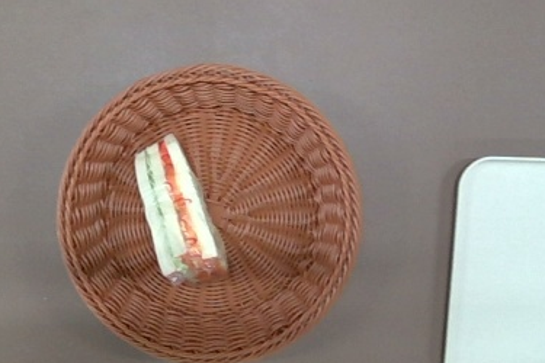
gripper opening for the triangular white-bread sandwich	53 millimetres
